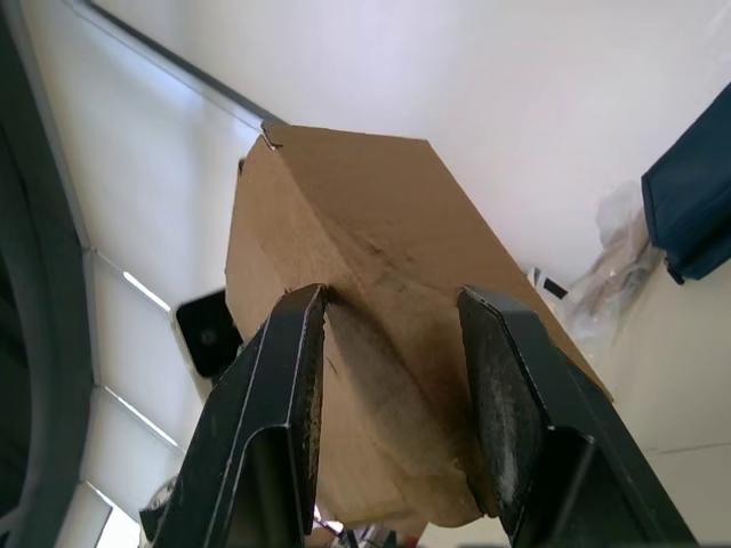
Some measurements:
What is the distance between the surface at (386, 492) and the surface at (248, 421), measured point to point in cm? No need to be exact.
about 6 cm
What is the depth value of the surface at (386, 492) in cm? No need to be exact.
about 10 cm
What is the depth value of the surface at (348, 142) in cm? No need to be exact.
about 14 cm
